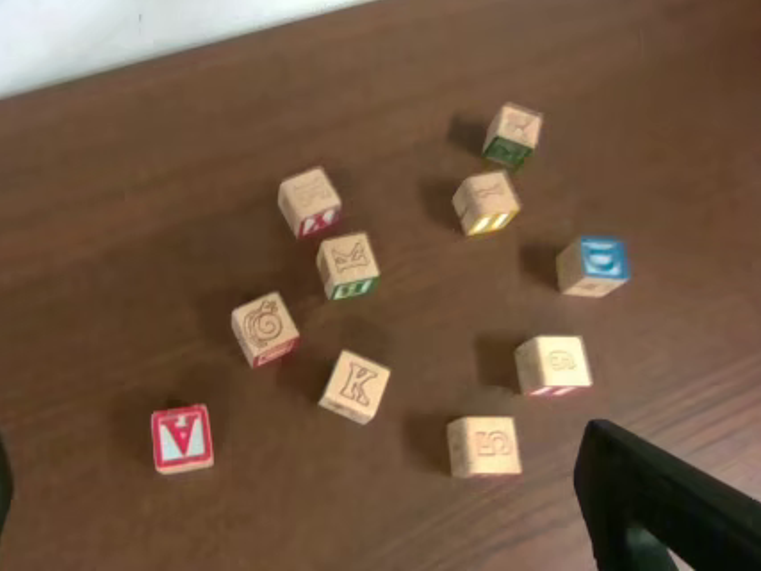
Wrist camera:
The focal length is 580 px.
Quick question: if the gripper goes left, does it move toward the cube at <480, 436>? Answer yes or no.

No

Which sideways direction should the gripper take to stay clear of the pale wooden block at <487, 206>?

left

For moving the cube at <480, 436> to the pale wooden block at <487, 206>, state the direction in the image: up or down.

up

